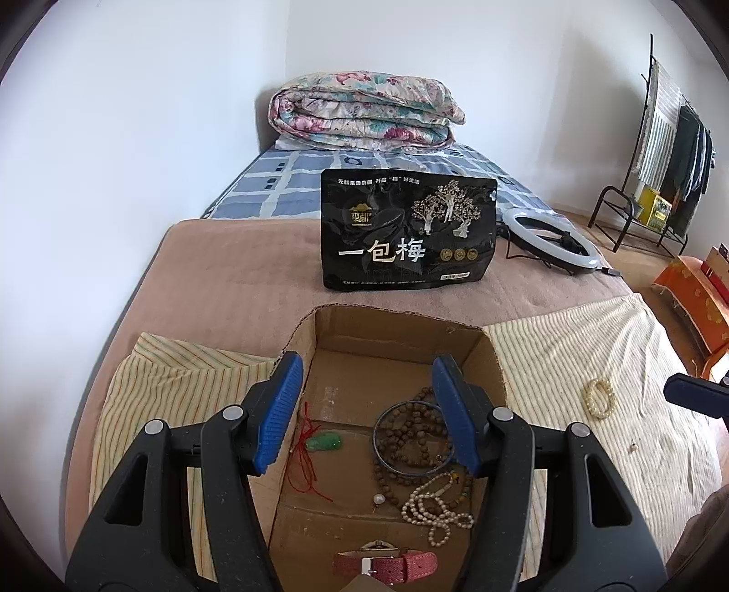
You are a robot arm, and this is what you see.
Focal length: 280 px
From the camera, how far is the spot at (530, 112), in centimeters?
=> The depth is 125.9 centimeters.
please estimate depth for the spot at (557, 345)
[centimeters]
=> The camera is 30.4 centimeters from the spot at (557, 345).
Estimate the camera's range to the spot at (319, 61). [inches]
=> Close to 42.0 inches.
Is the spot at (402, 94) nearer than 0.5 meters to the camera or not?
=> nope
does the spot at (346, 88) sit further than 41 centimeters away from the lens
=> yep
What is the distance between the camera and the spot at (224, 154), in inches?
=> The depth is 24.6 inches.
